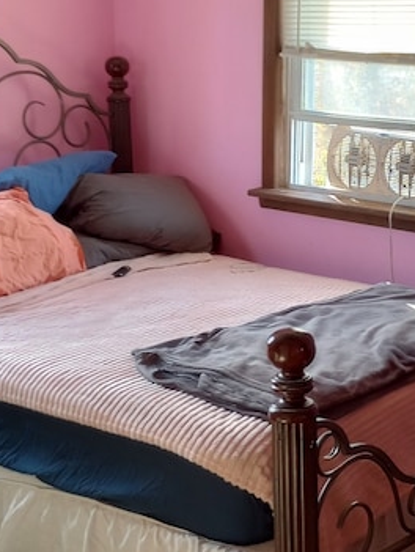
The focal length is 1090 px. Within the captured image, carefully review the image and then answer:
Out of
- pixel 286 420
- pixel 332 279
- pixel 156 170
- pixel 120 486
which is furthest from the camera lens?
pixel 156 170

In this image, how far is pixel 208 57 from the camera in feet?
14.3

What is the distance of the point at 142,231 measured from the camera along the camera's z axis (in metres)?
4.11

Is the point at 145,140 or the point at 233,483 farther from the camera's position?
the point at 145,140

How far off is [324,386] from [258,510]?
14.2 inches

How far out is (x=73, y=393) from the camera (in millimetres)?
2775

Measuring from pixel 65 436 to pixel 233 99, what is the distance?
75.7 inches

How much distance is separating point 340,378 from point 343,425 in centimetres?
13

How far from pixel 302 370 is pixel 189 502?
46cm

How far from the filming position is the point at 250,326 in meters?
3.12

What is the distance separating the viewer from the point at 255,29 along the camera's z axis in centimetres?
415

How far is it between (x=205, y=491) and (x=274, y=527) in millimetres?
202

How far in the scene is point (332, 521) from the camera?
2.44m

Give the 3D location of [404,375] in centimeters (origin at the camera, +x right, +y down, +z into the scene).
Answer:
(50, 25, 274)

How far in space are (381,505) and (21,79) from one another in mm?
2481

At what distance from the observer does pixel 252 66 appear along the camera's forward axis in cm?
420

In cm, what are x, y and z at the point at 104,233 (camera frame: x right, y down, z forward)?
(-38, -16, 409)

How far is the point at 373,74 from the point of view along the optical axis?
3884 mm

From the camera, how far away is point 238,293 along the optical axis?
3655 mm

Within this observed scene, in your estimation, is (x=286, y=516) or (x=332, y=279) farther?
(x=332, y=279)

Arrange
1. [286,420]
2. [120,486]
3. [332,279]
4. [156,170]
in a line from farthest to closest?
[156,170], [332,279], [120,486], [286,420]

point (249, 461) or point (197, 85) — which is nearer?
point (249, 461)

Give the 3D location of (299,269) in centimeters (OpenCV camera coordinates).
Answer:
(36, -2, 421)
